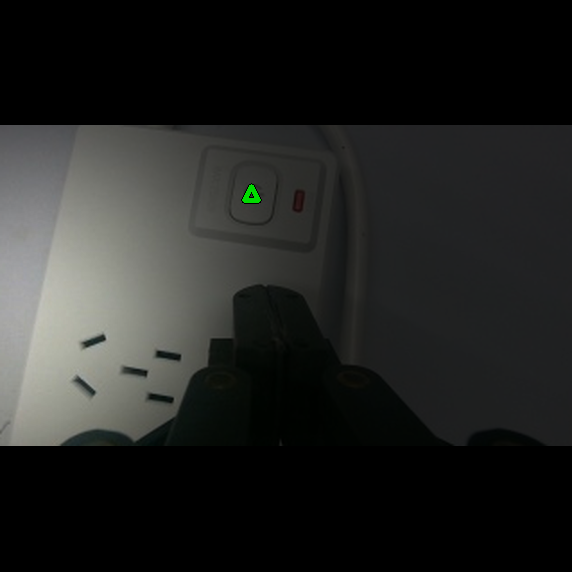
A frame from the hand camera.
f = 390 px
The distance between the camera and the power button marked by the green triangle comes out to 117 mm.
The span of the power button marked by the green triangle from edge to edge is 14 mm.
